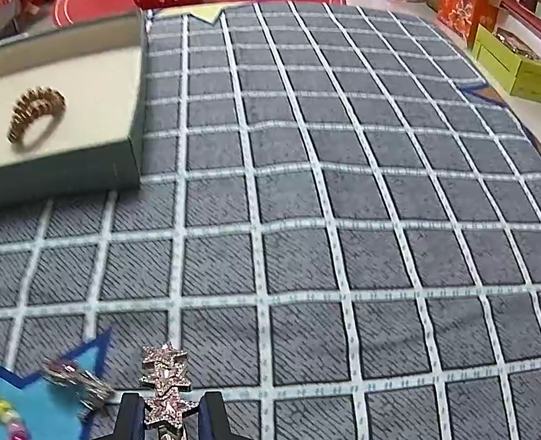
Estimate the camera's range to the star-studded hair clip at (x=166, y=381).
12.5 cm
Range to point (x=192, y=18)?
41.2 cm
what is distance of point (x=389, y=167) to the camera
25.5 cm
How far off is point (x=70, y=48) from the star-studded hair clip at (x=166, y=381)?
34.8 cm
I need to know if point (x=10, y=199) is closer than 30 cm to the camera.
Yes
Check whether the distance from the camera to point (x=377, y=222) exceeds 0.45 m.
No
